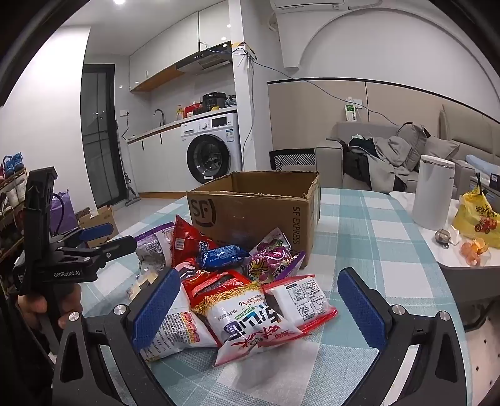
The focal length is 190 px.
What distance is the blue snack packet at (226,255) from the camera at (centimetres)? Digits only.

24.3

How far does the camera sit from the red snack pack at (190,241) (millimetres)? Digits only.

269

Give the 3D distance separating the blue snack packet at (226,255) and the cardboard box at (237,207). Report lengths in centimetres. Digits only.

6.5

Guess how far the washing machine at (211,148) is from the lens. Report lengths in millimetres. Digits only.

1672

